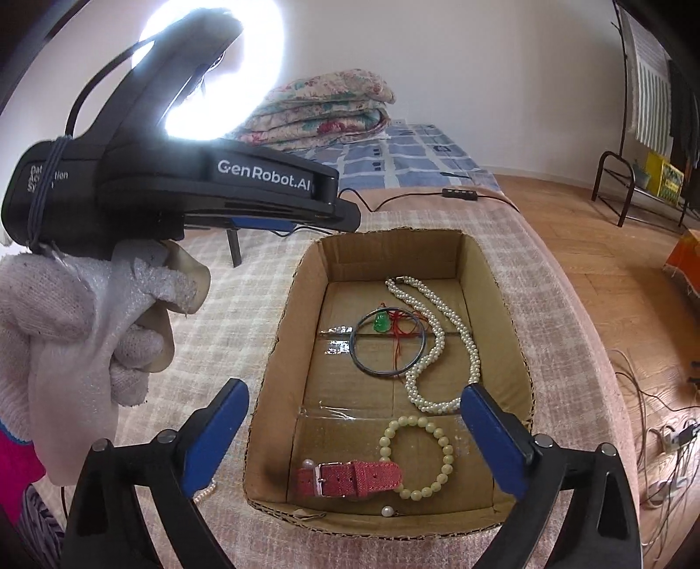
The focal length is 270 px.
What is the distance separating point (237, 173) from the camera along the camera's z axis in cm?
7.0

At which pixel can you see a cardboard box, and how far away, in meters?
(502, 315), 0.186 meters

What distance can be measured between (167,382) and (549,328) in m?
0.42

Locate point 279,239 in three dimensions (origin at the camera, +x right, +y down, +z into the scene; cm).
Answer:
(-12.0, -10.7, 42.4)

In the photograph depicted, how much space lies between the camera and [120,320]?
70mm

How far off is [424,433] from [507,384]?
0.07 metres

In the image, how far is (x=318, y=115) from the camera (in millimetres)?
871

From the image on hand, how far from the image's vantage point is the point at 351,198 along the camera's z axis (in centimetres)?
49.2

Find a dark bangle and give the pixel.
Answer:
(389,344)

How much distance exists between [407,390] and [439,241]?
0.512ft

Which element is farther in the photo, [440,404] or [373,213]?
[373,213]

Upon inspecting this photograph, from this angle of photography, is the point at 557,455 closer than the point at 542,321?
Yes

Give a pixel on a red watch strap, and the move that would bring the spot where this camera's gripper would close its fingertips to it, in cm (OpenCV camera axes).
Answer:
(350, 478), offset (-0.2, 5.7, -0.7)

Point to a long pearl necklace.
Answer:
(441, 342)

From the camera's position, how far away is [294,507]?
0.15 meters

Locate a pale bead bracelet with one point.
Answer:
(417, 458)

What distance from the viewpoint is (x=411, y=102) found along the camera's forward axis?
1.15 meters

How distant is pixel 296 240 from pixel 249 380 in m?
0.24

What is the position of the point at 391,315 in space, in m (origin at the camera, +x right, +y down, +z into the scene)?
(0.039, 0.011, 0.265)

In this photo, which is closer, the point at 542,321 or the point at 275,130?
the point at 542,321

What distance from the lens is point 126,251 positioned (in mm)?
72

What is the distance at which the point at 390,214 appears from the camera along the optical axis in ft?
1.41

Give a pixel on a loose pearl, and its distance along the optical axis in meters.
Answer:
(386, 511), 0.143 meters
